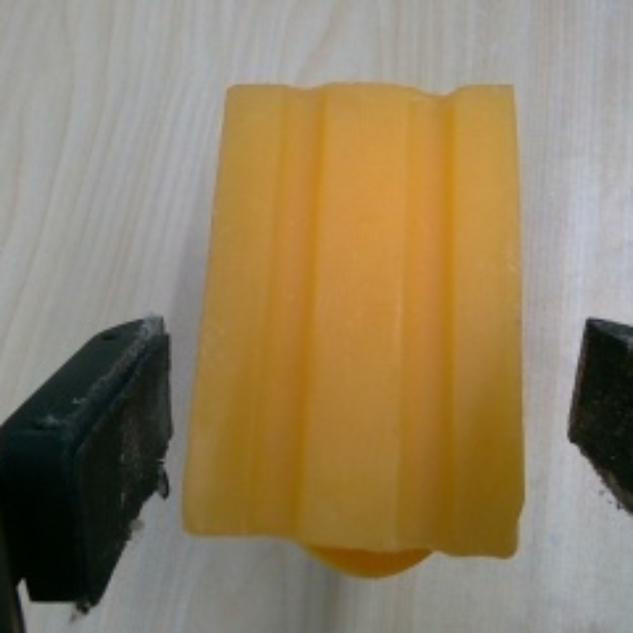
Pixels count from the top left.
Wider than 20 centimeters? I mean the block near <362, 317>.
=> No
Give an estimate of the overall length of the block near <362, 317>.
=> About 11.7 centimeters
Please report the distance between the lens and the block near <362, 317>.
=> About 12.4 centimeters
